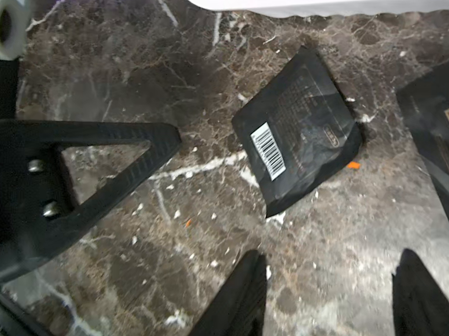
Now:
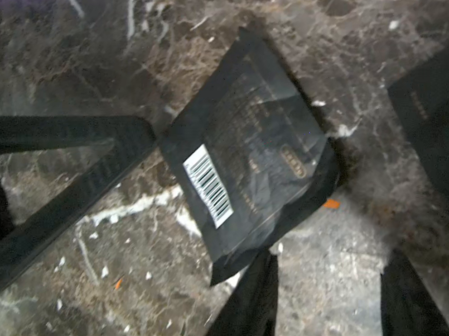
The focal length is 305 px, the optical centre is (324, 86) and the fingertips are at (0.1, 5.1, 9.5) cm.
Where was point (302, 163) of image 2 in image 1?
[337, 137]
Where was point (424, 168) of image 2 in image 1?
[415, 143]
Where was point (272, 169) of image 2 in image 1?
[316, 140]
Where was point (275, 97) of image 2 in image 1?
[322, 93]
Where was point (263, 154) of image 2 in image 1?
[310, 130]
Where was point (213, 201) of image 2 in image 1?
[271, 162]
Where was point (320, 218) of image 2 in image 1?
[346, 174]
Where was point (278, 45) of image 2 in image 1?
[326, 59]
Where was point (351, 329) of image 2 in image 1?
[361, 248]
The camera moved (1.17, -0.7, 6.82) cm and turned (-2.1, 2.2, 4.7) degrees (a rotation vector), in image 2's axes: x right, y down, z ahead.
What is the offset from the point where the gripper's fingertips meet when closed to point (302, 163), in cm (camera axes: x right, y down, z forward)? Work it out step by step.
Same point in image 1: (337, 137)
Lens distortion: small
Without the rotation = (337, 137) rotated by (2.1, -2.2, -4.7) degrees = (329, 125)
Parallax in y = 125 - 163 = -38 px
Pixels from centre = 125 - 86 = 39 px
Depth = (focal length * move down - pixels from centre * move ahead) / parallax = (305 * (-0.7) - 39 * 6.82) / (-38) = (-213.5 - 265.98) / (-38) = -479.48 / (-38) = 12.6 cm
Right of the camera ≈ -0.9 cm
Down from the camera ≈ 3.0 cm
Offset = (right, down, depth) - fingertips = (-0.9, 3.0, 12.6) - (0.1, 5.1, 9.5) = (-1.0, -2.1, 3.1) cm
Would closing now pinch that exact spot? no
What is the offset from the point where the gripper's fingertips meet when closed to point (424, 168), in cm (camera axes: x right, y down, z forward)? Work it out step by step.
Same point in image 1: (415, 143)
Lens distortion: small
Without the rotation = (415, 143) rotated by (2.1, -2.2, -4.7) degrees = (406, 124)
Parallax in y = 124 - 168 = -44 px
Pixels from centre = 124 - 86 = 38 px
Depth = (focal length * move down - pixels from centre * move ahead) / parallax = (305 * (-0.7) - 38 * 6.82) / (-44) = (-213.5 - 259.16) / (-44) = -472.66 / (-44) = 10.7 cm
Right of the camera ≈ 3.5 cm
Down from the camera ≈ 2.7 cm
Offset = (right, down, depth) - fingertips = (3.5, 2.7, 10.7) - (0.1, 5.1, 9.5) = (3.4, -2.4, 1.2) cm
Would closing now pinch that exact spot? no
